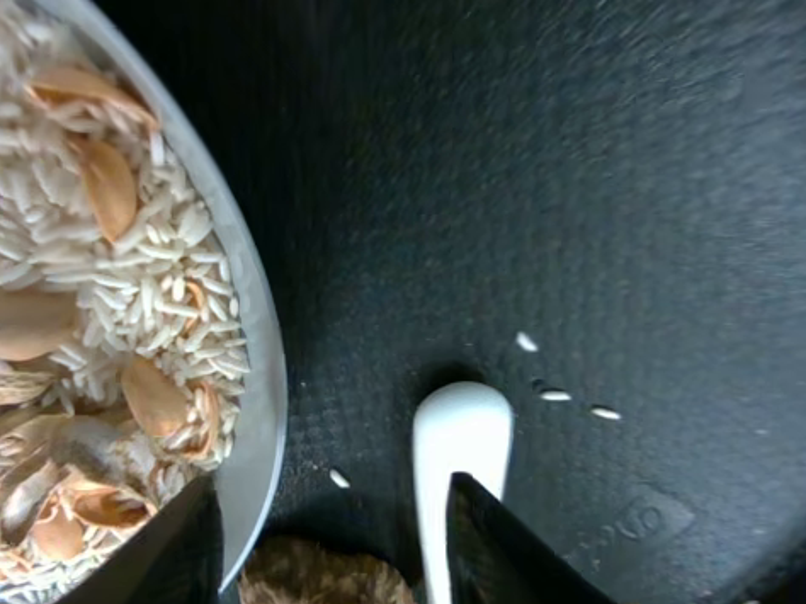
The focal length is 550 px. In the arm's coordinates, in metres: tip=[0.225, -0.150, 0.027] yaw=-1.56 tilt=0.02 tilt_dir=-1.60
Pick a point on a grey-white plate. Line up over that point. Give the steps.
Grey-white plate: at (255, 324)
Going straight down, the gripper lands at: (330, 386)
Gap right in the picture: about -0.014 m
Gap up in the picture: about 0.023 m
Picture right, in the arm's axes = (cos(yaw), sin(yaw)) = (cos(-1.56), sin(-1.56)) = (0.011, -1.000)
Picture up, in the arm's axes = (-sin(yaw), cos(yaw)) = (1.000, 0.011)
Move = gap right * picture right + gap up * picture up = -0.014 * (0.011, -1.000) + 0.023 * (1.000, 0.011) = (0.023, 0.014) m
Goal = tip + move = (0.225, -0.150) + (0.023, 0.014) = (0.248, -0.136) m
Length of the move = sqrt(0.023^2 + 0.014^2) = 0.027 m
Lined up to begin with (within 0.02 m)? 0.027 >= 0.02, so no
